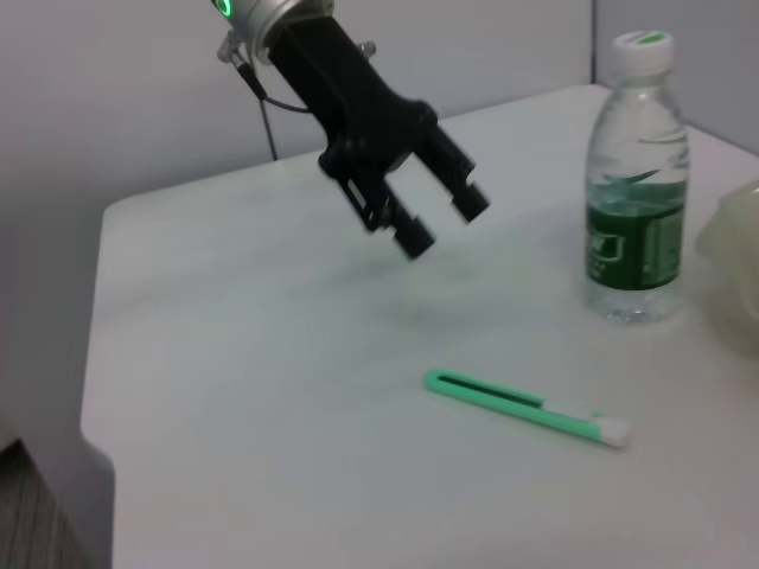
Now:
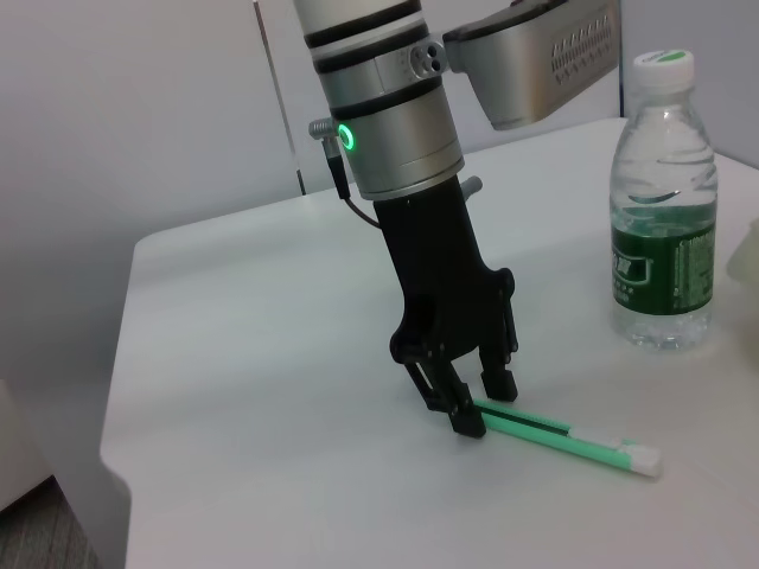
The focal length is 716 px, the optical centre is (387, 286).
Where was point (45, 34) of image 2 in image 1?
out of view
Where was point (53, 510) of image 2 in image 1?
[19, 477]
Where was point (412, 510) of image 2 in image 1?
[390, 480]
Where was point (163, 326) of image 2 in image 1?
[136, 296]
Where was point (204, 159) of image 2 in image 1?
[174, 123]
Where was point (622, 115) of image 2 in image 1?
[594, 82]
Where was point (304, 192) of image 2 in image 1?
[275, 158]
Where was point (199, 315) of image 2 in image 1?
[174, 285]
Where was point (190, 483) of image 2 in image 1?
[170, 454]
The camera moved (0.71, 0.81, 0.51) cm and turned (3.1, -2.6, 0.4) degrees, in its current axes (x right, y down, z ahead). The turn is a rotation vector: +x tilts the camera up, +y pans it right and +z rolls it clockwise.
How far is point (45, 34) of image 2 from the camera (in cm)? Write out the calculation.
Same point in image 1: out of view, so can't triangulate
Depth by eye ≈ 71.8 cm
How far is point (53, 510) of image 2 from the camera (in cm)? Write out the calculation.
Same point in image 1: (19, 477)
Lens distortion: small
Corrected for the turn = (19, 477) rotated by (-3.1, 2.6, -0.4) degrees = (55, 517)
Shift in y = 517 - 510 = 7 px, too small to triangulate
Depth by eye ≈ 148.9 cm
